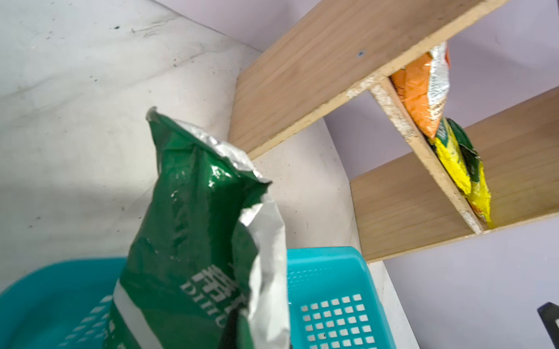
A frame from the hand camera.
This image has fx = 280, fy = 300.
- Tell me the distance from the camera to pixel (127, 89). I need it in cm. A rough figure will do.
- 30 cm
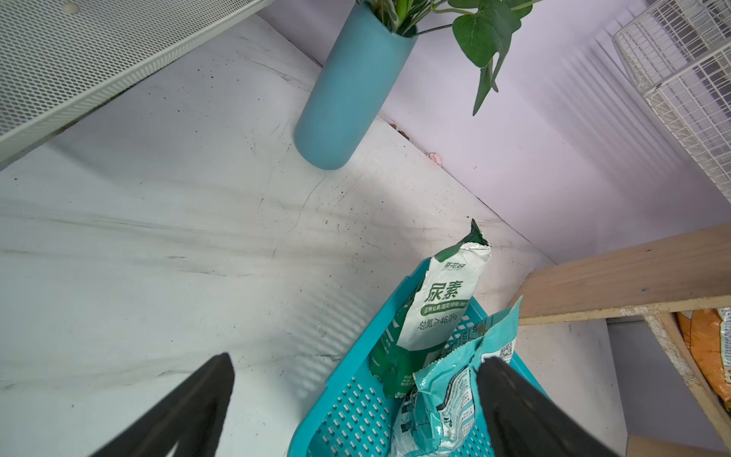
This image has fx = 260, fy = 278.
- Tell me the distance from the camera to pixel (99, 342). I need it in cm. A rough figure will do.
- 23 cm
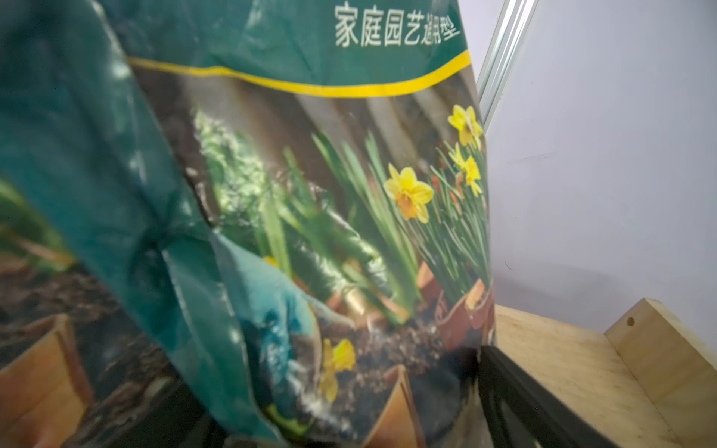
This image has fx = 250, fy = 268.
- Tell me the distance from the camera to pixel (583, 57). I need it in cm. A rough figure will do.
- 29 cm
